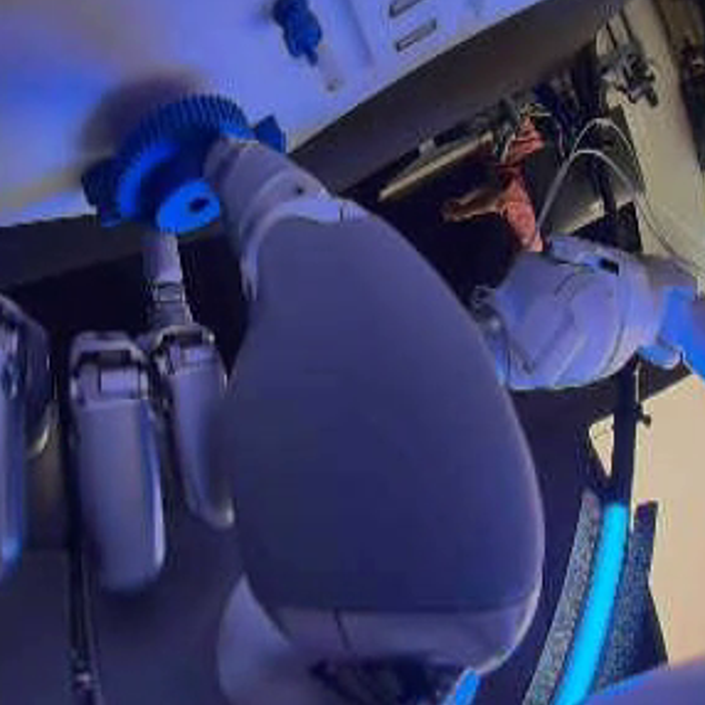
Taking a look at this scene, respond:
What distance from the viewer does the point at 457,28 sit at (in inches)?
6.48

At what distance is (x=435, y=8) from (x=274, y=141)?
4.18 inches

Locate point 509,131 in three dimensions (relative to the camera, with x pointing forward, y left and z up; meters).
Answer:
(1.188, -0.671, 0.664)

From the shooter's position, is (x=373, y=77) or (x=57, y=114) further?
(x=373, y=77)

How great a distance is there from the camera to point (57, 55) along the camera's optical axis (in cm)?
5.0

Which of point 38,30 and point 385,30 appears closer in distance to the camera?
point 38,30

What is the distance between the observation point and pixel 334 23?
0.380ft

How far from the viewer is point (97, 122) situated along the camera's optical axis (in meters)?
0.09

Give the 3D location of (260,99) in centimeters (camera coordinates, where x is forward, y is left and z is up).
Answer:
(14.8, 4.3, 10.6)

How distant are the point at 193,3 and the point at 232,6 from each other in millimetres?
15

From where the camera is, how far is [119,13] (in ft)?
0.17

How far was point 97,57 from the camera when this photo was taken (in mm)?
61

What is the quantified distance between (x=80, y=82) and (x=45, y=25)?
0.03 meters

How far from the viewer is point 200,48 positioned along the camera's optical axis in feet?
0.29

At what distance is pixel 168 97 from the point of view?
0.10m

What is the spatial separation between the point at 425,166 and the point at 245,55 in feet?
5.03

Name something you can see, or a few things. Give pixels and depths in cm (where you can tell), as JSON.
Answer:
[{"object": "gear", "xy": [178, 161]}, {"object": "small blue peg", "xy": [299, 23], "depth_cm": 9.1}]

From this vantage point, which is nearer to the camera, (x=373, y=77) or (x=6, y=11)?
(x=6, y=11)
